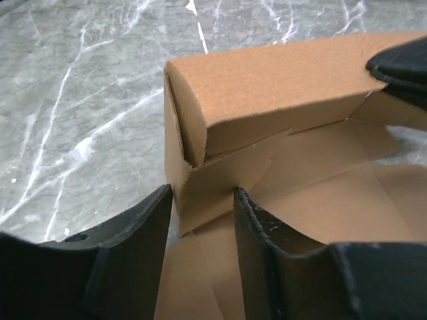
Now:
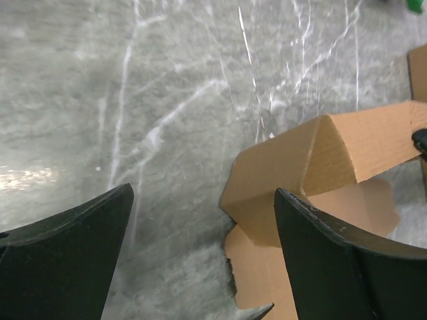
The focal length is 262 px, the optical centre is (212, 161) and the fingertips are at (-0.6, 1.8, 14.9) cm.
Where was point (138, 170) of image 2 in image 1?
[59, 181]
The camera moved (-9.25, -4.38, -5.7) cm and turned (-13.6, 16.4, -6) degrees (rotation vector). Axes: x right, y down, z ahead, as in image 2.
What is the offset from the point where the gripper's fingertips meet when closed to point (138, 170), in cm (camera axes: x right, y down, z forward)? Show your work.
Match in image 1: (59, 181)
Lens distortion: small
Without the rotation = (59, 181) rotated by (13.6, -16.4, 6) degrees = (-69, 89)
Shift in x = -69 − 138 = -207 px
Pixels from centre = -69 − 212 = -281 px
Depth = (focal length × move right − pixels from centre × move ahead) ÷ shift = (262 × (-9.25) − (-281) × (-5.7)) ÷ (-207) = (-2423.5 − 1601.7) ÷ (-207) = -4025.2 ÷ (-207) = 19.4 cm
Right of the camera = (x − centre x) × depth ÷ focal length = (138 − 212) × 19.4 ÷ 262 = -5.5 cm
Down from the camera = (y − centre y) × depth ÷ focal length = (170 − 161) × 19.4 ÷ 262 = 0.7 cm
From the fingertips = (right, down, depth) − fingertips = (-5.5, 0.7, 19.4) − (-0.6, 1.8, 14.9) = (-4.9, -1.1, 4.5) cm
Between the fingers? no
